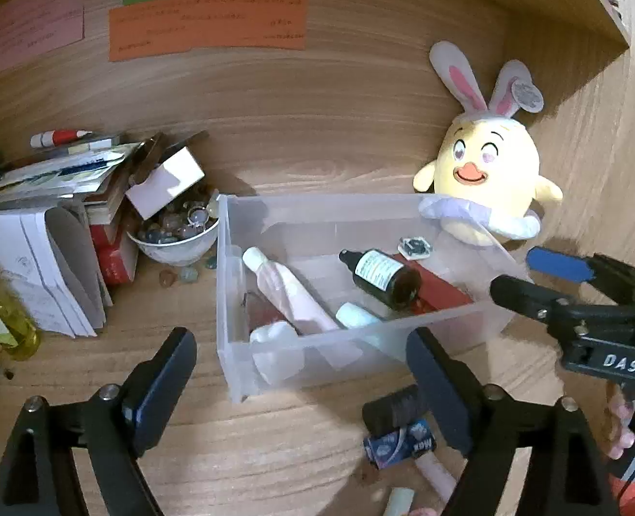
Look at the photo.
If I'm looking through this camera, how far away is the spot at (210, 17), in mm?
208
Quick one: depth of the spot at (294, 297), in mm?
258
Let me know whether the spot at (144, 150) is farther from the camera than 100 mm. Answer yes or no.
Yes.
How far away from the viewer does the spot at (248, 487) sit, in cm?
14.7
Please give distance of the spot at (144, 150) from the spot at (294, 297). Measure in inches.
7.9
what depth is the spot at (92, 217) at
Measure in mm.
196
